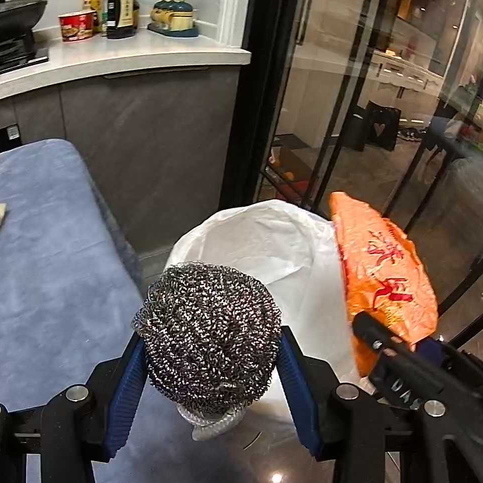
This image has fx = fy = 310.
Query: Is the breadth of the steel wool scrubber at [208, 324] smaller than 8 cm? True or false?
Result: true
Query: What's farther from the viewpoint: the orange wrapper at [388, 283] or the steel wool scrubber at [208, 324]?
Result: orange wrapper
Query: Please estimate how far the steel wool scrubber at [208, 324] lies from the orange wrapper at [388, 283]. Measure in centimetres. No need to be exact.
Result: 15
